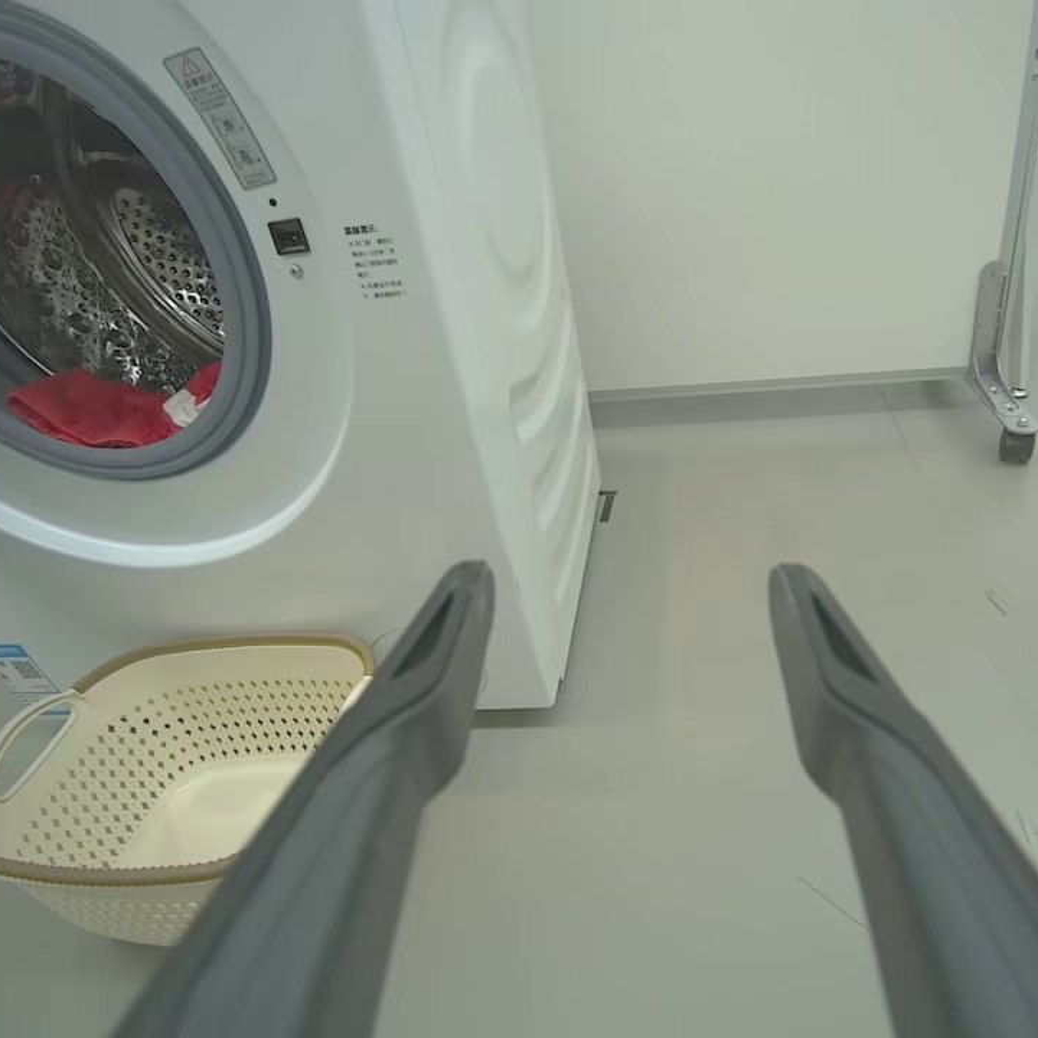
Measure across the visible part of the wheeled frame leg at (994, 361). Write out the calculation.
Physical size ≈ 25.9 cm
Edge pixels: (979, 281), (1015, 464)
Size in pixels = √((1015 - 979)² + (464 - 281)²) = 187 px
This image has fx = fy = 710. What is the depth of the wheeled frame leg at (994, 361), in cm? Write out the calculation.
Depth = focal length × physical size / size in pixels = 710 × 25.9 / 187 = 98.3 cm
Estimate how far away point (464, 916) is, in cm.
54.8
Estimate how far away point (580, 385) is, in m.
0.929
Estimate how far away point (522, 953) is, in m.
0.519
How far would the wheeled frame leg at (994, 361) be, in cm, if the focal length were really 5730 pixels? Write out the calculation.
Depth = focal length × physical size / size in pixels = 5730 × 25.9 / 187 = 793.6 cm
